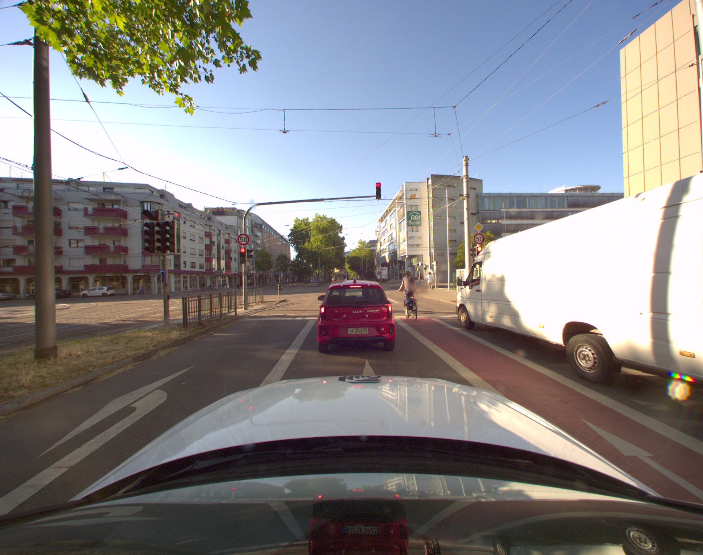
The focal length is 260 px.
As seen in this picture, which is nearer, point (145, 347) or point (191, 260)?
point (145, 347)

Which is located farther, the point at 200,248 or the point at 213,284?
the point at 213,284

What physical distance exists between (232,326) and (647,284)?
9.48m

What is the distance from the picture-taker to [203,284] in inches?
2255

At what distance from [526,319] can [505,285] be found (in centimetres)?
94

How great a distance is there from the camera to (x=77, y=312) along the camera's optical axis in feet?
52.3

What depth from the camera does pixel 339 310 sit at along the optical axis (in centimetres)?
522

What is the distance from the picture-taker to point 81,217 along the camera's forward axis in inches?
1562

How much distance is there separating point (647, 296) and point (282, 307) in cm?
1357

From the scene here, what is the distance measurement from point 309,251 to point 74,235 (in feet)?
127

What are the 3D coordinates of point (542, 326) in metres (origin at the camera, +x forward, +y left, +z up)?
(4.71, -3.34, -0.90)

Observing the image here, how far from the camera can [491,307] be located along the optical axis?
6333 mm

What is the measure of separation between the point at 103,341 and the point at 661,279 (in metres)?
10.1

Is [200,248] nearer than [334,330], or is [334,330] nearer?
[334,330]

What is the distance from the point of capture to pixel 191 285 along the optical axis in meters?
52.8

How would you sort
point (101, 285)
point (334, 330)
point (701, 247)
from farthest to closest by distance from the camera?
point (101, 285)
point (334, 330)
point (701, 247)

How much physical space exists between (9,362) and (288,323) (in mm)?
5733

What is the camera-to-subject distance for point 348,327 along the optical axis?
515cm

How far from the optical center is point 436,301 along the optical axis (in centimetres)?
1673

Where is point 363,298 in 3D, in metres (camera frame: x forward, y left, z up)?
(5.31, -0.14, -0.44)

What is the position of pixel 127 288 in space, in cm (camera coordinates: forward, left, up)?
(4073, 3544, -186)

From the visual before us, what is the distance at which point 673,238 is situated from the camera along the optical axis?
9.45 feet

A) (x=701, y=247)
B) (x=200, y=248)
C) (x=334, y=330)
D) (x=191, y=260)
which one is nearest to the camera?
(x=701, y=247)
